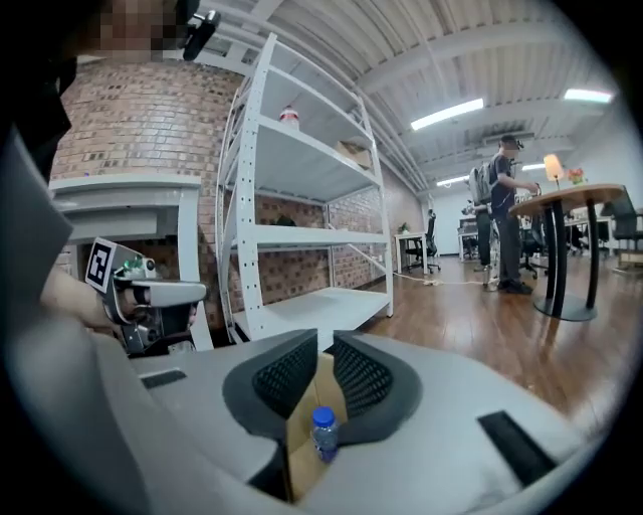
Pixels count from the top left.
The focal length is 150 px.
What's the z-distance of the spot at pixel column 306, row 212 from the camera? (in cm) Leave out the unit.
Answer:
134.7
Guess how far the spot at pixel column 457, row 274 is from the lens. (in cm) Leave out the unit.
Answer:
199.7
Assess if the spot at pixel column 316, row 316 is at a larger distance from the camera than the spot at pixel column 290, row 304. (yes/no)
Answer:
No.
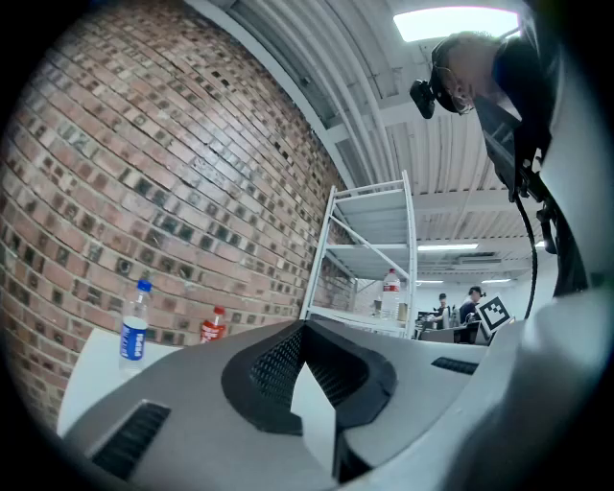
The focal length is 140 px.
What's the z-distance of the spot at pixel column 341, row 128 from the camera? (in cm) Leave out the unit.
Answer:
123.5
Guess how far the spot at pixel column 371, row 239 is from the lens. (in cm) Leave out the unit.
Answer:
163.4
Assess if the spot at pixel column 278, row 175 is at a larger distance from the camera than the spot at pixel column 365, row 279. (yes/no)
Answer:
No.
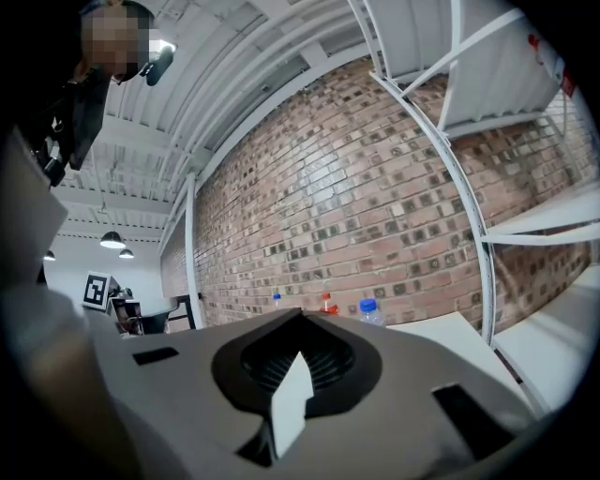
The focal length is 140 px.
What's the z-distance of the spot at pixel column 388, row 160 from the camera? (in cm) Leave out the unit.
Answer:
51.7
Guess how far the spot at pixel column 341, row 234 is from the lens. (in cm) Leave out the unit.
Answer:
62.5
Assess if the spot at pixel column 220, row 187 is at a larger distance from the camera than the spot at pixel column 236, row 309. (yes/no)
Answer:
Yes.
